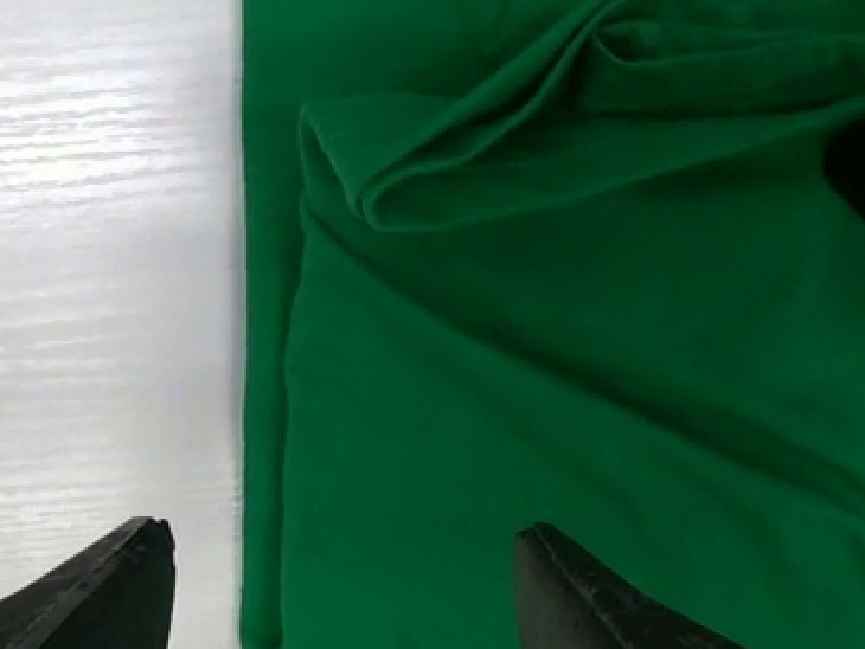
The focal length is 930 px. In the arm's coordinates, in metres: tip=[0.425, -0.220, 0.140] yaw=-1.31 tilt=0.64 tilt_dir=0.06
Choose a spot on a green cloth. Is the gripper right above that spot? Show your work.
Green cloth: pixel (567, 290)
Going straight down, the gripper lands at: (303, 394)
Offset right in the image ~ 0.071 m
Offset up in the image ~ 0.027 m
Image right, in the arm's axes = (cos(yaw), sin(yaw)) = (cos(-1.31), sin(-1.31)) = (0.258, -0.966)
Image up, in the arm's axes = (-sin(yaw), cos(yaw)) = (0.966, 0.258)
Move = offset right * image right + offset up * image up = 0.071 * (0.258, -0.966) + 0.027 * (0.966, 0.258) = (0.044, -0.062) m
Target = tip + move = (0.425, -0.220) + (0.044, -0.062) = (0.469, -0.282) m
Distance to move = sqrt(0.044**2 + (-0.062)**2) = 0.076 m
Lined up (within 0.02 m)? 0.076 >= 0.02, so no
